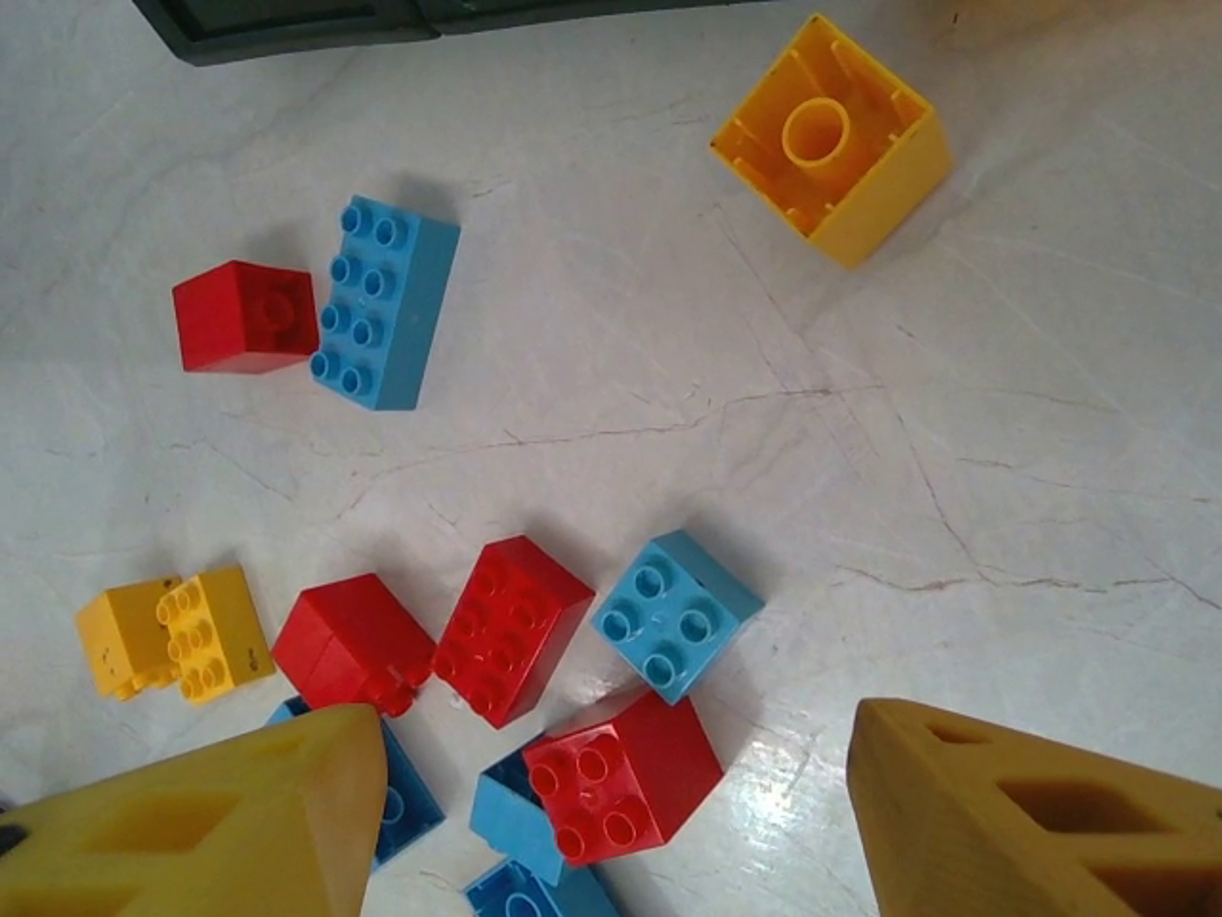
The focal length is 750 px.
distance from the blue lego @ 392,262 to the red lego @ 516,619? Round it.
5 inches.
Is the breadth of the blue lego @ 392,262 smaller than 0.7 inches?
No.
Please identify which of the red lego @ 516,619 and the yellow-orange lego brick @ 842,148 is nearest the camera.
The yellow-orange lego brick.
